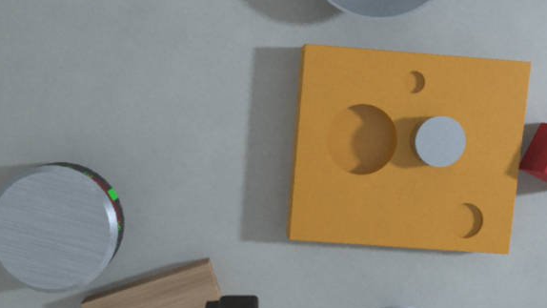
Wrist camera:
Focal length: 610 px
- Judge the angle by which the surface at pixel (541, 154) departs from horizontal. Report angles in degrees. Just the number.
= 90
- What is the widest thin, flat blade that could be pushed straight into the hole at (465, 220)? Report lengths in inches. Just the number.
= 1.0
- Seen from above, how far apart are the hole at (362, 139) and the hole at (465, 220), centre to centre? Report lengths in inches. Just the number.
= 3.6
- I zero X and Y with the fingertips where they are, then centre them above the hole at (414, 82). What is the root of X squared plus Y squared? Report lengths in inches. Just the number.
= 4.3
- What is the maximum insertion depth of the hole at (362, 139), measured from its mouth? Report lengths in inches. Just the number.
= 0.5
